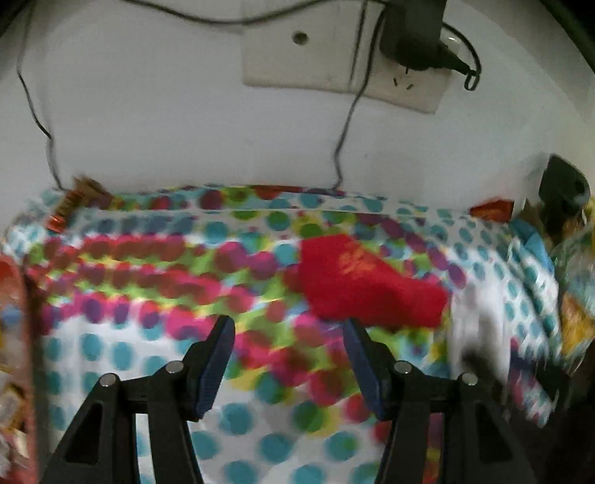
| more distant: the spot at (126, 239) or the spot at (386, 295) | The spot at (126, 239) |
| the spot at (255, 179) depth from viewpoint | 249 mm |
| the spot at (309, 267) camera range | 168 mm |
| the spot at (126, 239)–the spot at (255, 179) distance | 152 mm |
